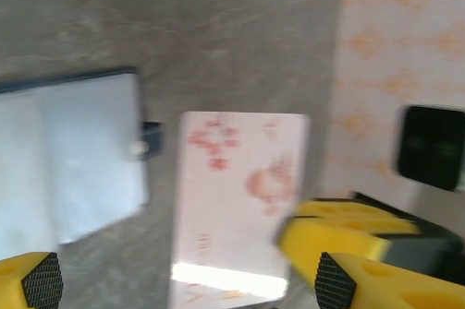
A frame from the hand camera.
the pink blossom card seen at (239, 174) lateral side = right
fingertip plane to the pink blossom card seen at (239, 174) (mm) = 55
